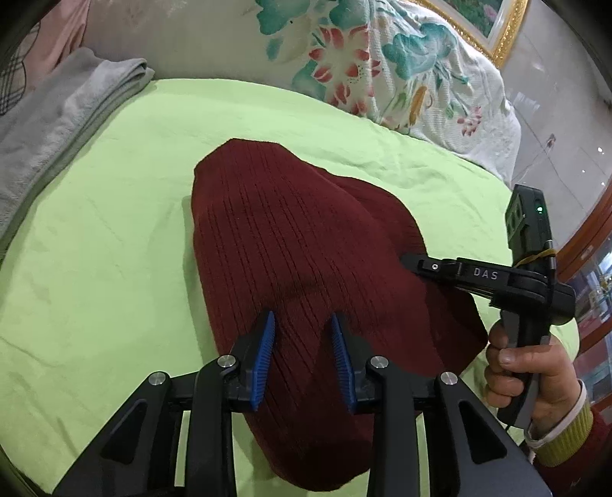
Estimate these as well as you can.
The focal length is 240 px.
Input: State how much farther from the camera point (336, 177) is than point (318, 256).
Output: 5.0 in.
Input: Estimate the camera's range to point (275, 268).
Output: 5.2 in.
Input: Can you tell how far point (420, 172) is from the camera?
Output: 16.5 in.
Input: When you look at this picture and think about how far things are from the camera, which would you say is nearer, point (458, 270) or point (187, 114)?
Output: Point (458, 270).
